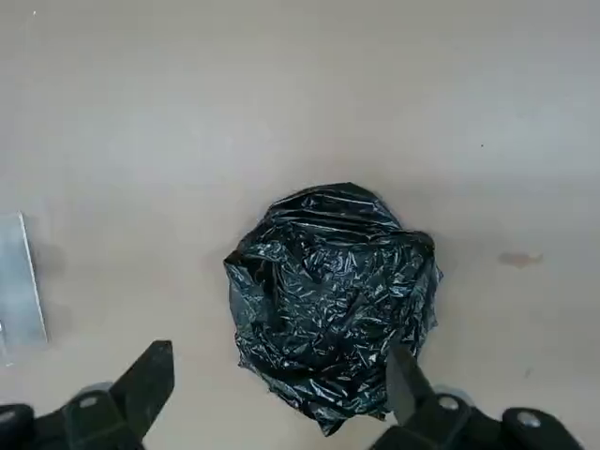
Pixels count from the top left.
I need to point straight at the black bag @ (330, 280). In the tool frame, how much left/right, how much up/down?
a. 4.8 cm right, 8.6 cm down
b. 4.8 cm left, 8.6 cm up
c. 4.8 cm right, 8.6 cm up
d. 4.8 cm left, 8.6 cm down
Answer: a
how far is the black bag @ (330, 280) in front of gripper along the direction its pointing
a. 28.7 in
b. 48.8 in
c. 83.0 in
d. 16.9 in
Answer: d
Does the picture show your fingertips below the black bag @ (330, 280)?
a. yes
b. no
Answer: a
